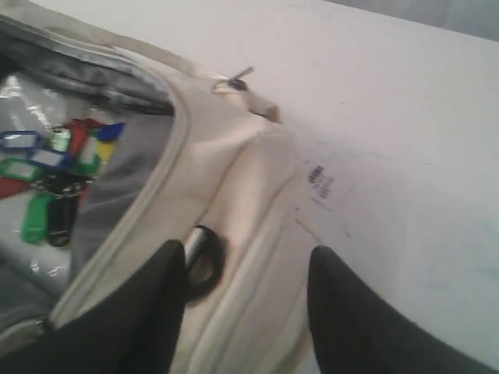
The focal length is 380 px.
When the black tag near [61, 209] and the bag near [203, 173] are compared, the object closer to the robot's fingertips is the bag.
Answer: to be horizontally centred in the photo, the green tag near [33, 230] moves right.
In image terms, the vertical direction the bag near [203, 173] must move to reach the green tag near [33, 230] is down.
